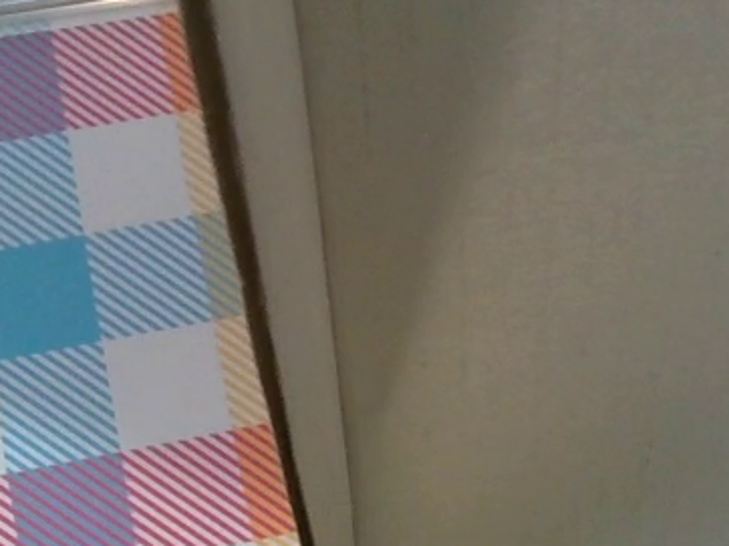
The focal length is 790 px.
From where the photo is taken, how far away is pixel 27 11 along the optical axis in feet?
2.111

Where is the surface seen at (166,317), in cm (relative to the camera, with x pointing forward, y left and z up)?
(62.1, 15.7, -3.5)

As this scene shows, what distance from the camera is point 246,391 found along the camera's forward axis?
2.024 feet

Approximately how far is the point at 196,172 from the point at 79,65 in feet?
0.431

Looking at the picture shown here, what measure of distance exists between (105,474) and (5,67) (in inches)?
13.37

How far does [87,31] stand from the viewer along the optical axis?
2.153 feet

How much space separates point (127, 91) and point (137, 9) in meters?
0.072

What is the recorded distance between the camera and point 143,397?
0.607 meters

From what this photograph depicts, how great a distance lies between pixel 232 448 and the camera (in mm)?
607

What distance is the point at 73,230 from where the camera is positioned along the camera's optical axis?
62.5 centimetres

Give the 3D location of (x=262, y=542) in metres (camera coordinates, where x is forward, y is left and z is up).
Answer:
(0.596, 0.079, -0.209)

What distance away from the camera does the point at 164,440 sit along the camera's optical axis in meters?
0.602

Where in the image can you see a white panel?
(661,242)

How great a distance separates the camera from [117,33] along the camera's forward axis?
2.162 ft
